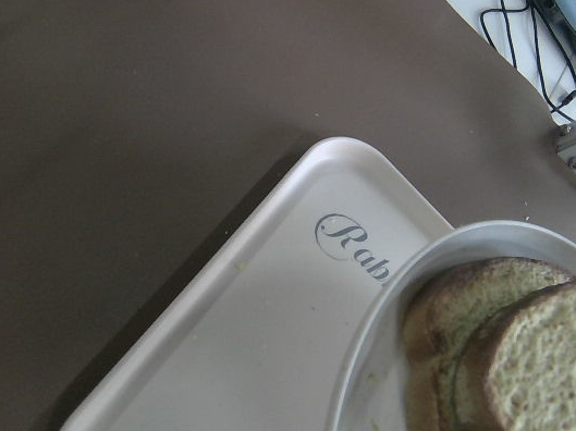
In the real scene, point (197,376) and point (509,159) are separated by 25.5 centimetres, point to point.
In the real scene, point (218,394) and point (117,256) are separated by 7.1 centimetres, point to point.
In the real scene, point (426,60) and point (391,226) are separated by 13.0 centimetres, point to point.
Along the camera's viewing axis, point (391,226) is 27.8 centimetres out.
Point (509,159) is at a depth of 34.6 centimetres.
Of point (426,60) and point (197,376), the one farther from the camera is point (426,60).
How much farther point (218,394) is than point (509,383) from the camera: 5.2 centimetres.
